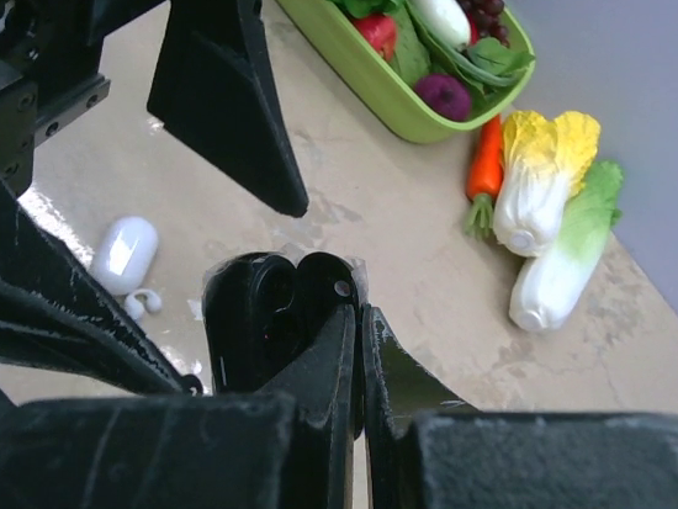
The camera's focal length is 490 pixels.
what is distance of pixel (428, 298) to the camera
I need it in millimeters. about 529 millimeters
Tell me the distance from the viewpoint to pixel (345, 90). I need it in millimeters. about 577 millimeters
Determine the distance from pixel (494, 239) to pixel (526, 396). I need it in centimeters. about 19.2 centimeters
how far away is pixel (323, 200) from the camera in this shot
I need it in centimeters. about 51.2 centimeters
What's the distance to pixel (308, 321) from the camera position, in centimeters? about 14.8 centimeters
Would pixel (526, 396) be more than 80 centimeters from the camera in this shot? no
